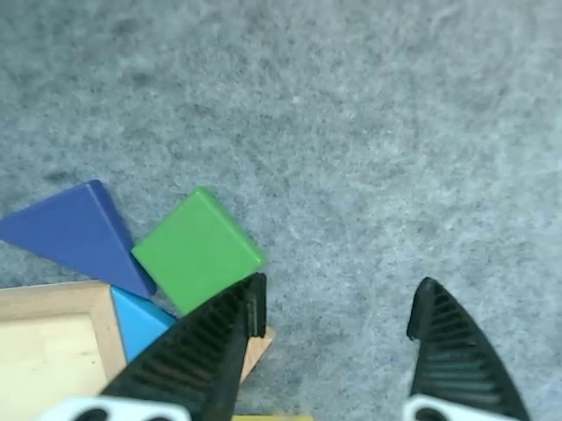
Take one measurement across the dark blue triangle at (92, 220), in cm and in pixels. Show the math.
Actual size ≈ 3.1 cm
Opposite edges: (72, 268), (105, 190)
Apparent size = √((105 - 72)² + (268 - 190)²) = 85 px
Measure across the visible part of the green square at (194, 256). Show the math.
Actual size ≈ 3.5 cm
Opposite edges: (160, 286), (234, 222)
Apparent size = √((234 - 160)² + (286 - 222)²) = 98 px
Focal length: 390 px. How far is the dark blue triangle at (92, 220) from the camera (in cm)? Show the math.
Distance = focal length · actual size / apparent size = 390 · 3.1 / 85 = 14.2 cm
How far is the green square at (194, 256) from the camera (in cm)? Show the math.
Distance = focal length · actual size / apparent size = 390 · 3.5 / 98 = 13.9 cm
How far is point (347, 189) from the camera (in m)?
0.141
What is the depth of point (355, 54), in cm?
13.1
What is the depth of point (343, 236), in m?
0.145
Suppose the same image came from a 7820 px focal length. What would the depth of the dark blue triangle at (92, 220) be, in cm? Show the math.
Distance = focal length · actual size / apparent size = 7820 · 3.1 / 85 = 285.2 cm
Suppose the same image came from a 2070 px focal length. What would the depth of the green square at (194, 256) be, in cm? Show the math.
Distance = focal length · actual size / apparent size = 2070 · 3.5 / 98 = 73.9 cm
